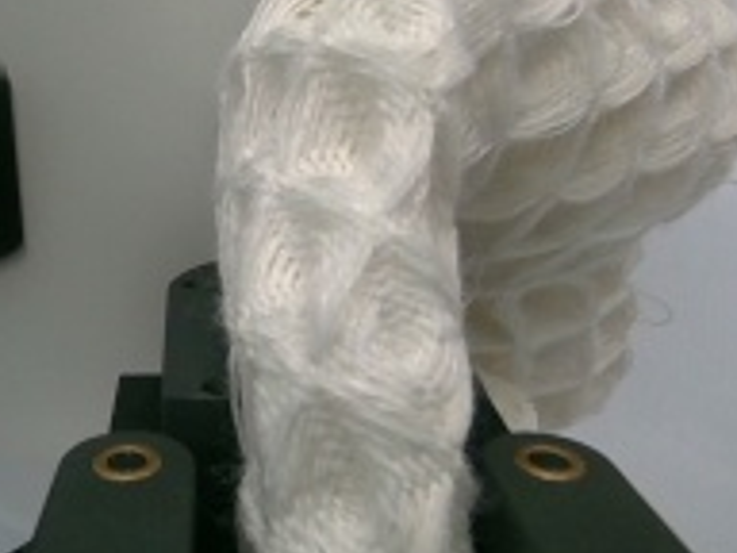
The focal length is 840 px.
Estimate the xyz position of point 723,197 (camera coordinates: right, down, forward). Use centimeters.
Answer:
(8.8, -2.0, 23.1)

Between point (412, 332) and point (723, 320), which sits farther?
point (723, 320)

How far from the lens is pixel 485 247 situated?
10.1 centimetres

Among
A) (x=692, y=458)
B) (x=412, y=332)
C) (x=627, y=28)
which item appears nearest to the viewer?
(x=412, y=332)

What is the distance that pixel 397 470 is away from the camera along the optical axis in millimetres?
68

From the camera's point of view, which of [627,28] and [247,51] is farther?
[627,28]

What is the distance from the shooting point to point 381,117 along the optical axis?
2.87 inches

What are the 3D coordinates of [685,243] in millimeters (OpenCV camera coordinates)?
(76, -8, 221)

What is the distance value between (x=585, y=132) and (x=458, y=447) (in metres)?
0.040

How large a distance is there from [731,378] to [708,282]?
0.093 ft

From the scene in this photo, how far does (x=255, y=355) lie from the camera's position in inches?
2.73

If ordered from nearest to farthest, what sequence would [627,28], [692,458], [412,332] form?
[412,332] → [627,28] → [692,458]

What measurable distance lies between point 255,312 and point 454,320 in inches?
0.67

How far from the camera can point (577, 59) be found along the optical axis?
0.090 m

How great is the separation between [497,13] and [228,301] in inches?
1.50

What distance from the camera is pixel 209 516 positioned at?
81 mm

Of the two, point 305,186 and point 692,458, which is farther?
point 692,458

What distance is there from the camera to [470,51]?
0.262 ft

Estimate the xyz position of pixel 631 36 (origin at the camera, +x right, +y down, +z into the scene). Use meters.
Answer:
(0.027, -0.026, 0.095)

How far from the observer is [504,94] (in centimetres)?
8.7

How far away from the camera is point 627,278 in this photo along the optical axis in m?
0.128
